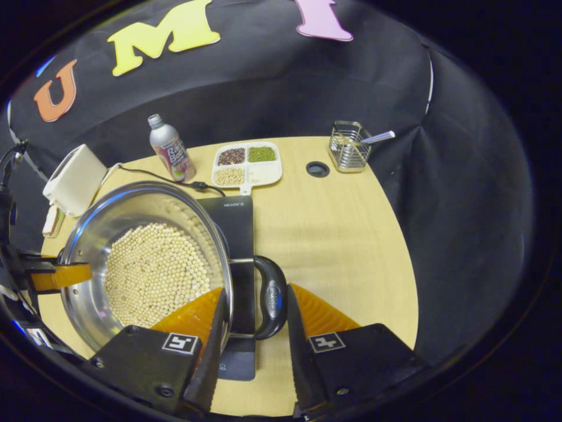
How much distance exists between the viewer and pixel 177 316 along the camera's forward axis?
0.085 metres

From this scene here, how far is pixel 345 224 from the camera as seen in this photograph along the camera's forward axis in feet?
1.094

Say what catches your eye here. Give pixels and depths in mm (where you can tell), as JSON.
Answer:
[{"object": "pot", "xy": [92, 234], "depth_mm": 167}, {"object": "black induction cooktop", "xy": [237, 220], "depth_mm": 286}, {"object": "wire holder", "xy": [349, 146]}, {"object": "divided tray", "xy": [246, 164], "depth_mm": 416}]

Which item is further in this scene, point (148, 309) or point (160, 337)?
point (148, 309)

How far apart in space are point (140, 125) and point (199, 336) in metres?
0.679

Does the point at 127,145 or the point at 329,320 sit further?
the point at 127,145

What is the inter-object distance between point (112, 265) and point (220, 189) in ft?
0.899

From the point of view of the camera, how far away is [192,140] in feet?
1.813

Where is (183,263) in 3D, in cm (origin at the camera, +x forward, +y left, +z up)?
(19.5, 11.4, -7.1)

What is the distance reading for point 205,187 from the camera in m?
0.373

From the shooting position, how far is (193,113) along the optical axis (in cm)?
46.1

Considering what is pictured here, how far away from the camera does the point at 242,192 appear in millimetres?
362

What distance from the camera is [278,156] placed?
1.403 ft

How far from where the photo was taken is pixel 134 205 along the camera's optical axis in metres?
0.195

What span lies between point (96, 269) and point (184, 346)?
0.861 feet

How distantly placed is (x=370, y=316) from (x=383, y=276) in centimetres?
8.1

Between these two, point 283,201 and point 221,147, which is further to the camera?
point 221,147

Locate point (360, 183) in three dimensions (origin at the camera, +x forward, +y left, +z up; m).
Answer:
(0.393, -0.180, 0.070)
